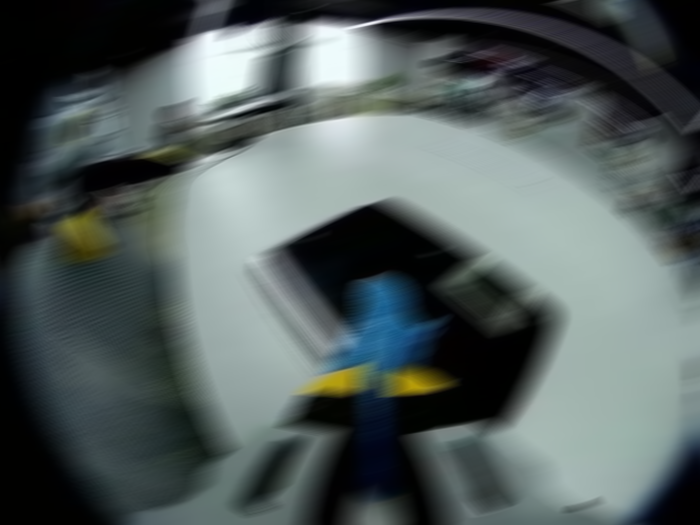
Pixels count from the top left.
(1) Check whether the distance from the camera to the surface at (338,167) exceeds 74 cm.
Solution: No
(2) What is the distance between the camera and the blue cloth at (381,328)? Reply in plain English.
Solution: The blue cloth at (381,328) is at a depth of 11.1 cm.
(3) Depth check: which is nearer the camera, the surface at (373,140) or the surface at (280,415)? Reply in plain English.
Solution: The surface at (373,140) and the surface at (280,415) differ in depth, and the closer of them is the surface at (280,415).
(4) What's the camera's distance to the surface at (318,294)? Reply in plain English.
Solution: Measured from the camera, the surface at (318,294) is 16.7 cm away.
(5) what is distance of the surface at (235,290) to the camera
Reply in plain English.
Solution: The distance between the lens and the surface at (235,290) is 17.4 cm.
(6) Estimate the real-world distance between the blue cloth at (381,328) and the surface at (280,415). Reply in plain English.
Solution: distance from the blue cloth at (381,328) to the surface at (280,415) is roughly 8.1 cm
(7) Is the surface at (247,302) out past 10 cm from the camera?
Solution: Yes
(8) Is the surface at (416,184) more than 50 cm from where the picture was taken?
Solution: No
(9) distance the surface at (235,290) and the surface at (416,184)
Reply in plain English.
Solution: Measured point to point, the surface at (235,290) and the surface at (416,184) are 26.6 cm apart.
